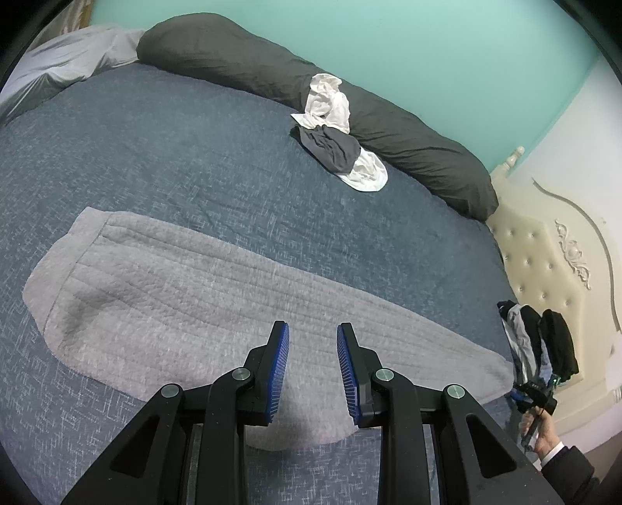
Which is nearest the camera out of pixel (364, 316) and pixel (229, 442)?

Pixel (229, 442)

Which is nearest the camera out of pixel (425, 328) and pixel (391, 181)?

Pixel (425, 328)

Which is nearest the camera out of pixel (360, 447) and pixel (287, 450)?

Pixel (287, 450)

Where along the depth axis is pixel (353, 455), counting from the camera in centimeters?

Around 23.6 centimetres

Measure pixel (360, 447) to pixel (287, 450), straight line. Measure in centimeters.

Around 10.4 centimetres

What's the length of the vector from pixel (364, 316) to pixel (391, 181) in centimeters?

Around 61.6 centimetres

